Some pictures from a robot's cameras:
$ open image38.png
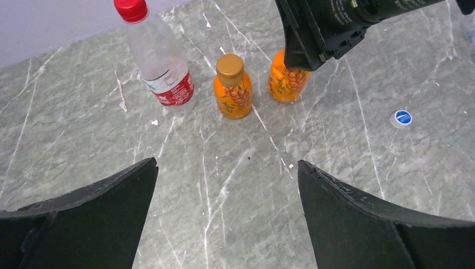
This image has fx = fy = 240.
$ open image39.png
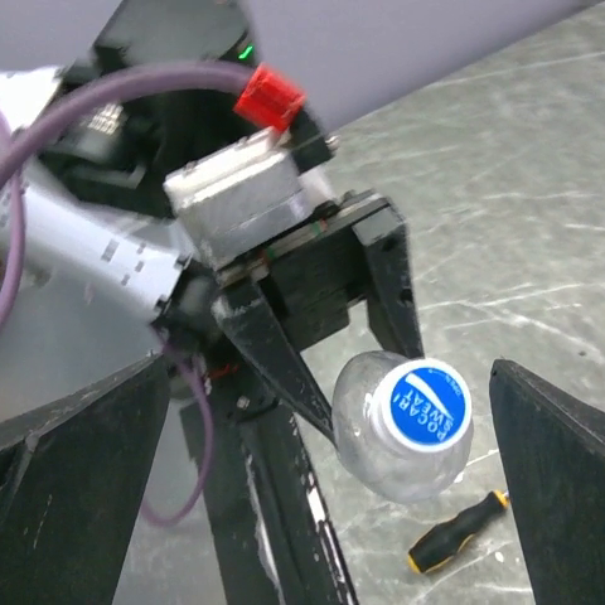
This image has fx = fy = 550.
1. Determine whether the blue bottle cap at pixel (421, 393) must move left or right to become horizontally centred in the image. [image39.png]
left
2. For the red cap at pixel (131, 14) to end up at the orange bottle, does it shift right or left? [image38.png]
right
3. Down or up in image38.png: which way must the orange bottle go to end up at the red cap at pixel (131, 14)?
up
